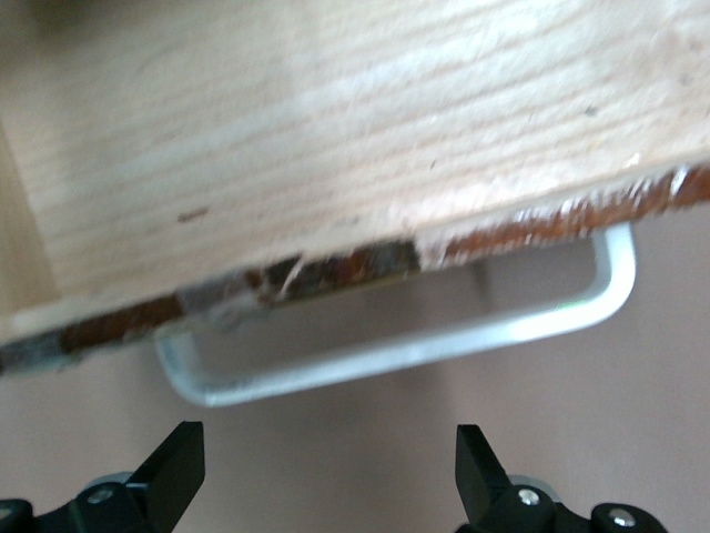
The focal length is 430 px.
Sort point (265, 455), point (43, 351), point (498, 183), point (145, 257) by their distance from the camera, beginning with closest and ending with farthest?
point (43, 351), point (498, 183), point (145, 257), point (265, 455)

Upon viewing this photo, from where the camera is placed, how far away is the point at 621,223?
10.4 cm

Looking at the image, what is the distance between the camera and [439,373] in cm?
29.4

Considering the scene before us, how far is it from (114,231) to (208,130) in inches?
2.54

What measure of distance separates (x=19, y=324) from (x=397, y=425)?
231 millimetres

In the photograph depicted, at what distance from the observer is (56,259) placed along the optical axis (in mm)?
200

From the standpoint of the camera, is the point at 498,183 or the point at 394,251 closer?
the point at 394,251

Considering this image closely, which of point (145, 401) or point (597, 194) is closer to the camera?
point (597, 194)

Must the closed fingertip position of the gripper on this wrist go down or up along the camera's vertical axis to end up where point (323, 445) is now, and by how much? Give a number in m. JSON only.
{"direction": "down", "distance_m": 0.066}

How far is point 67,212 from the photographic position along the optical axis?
19.7cm

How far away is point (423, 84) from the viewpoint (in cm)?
16.6

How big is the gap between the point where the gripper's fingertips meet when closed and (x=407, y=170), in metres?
0.106

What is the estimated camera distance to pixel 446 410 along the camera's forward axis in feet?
0.968

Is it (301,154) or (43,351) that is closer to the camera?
(43,351)

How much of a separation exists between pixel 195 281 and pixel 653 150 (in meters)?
0.161

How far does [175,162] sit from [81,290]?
7.7 cm

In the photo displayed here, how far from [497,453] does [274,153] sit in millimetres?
243

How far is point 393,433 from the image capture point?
11.98 inches

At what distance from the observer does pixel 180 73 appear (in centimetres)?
18.0

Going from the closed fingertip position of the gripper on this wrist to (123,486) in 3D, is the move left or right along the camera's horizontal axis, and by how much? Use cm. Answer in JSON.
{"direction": "left", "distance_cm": 5.1}

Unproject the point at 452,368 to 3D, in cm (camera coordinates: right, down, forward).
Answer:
(6.3, 6.6, 29.2)

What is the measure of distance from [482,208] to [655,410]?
0.212 metres

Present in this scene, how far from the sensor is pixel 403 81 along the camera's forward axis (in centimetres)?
16.7

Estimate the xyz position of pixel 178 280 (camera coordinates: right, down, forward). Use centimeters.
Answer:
(-8.1, 0.4, 19.1)

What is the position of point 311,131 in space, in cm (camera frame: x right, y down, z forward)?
(-1.9, -5.7, 17.5)

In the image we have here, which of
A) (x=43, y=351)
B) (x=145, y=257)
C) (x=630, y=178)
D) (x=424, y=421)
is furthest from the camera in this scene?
(x=424, y=421)

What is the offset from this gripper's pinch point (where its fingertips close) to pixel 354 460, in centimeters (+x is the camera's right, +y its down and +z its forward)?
(0.7, 7.5, 14.8)
